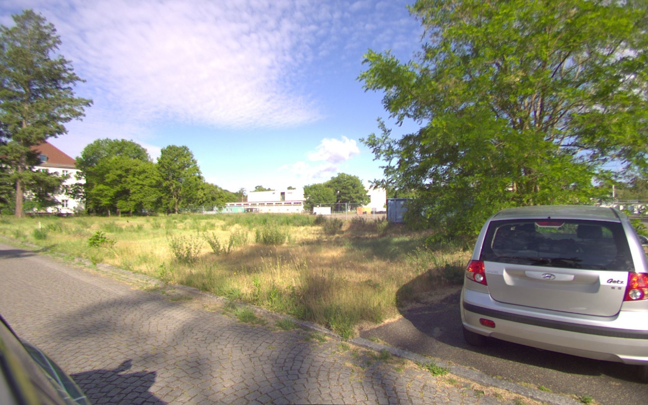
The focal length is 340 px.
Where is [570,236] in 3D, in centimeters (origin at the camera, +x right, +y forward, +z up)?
(271, 363, -37)

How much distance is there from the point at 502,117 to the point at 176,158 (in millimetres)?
55018

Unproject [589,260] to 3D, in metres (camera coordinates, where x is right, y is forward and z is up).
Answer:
(2.36, 2.94, -0.50)

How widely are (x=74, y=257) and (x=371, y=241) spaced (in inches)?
394

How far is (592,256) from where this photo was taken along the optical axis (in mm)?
3130

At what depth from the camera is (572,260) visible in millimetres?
3257

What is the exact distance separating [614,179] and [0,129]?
64467mm

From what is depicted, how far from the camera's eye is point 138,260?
9.58 m

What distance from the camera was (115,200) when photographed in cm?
6193

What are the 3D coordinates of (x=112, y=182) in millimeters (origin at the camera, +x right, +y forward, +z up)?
(-36419, 59437, 3321)

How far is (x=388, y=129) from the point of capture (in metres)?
10.6

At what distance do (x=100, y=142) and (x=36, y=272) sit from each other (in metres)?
83.5

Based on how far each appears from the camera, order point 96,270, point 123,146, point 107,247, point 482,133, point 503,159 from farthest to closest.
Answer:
point 123,146 > point 107,247 > point 96,270 > point 503,159 > point 482,133

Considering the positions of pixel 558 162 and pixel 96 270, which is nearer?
pixel 558 162

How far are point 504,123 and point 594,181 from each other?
1860 mm

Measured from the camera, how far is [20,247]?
51.8 ft

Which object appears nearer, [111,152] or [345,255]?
[345,255]

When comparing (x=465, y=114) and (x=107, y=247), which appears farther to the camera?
(x=107, y=247)

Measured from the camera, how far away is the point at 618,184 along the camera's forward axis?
703 centimetres

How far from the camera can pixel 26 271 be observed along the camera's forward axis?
27.9ft

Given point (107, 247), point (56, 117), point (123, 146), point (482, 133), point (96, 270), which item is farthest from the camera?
point (123, 146)

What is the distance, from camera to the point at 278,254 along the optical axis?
1051 cm

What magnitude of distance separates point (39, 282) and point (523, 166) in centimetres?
1018
